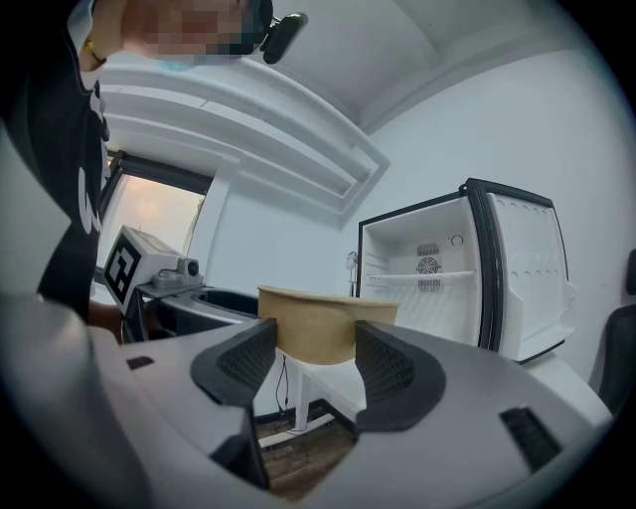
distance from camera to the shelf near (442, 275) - 364 mm.
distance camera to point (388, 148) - 1012 mm.
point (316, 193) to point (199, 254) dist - 954 mm.
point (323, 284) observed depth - 1091 mm.
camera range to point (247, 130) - 808 mm.
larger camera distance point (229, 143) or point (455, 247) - Point (229, 143).
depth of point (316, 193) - 1205 mm.
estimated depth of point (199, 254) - 662 mm.
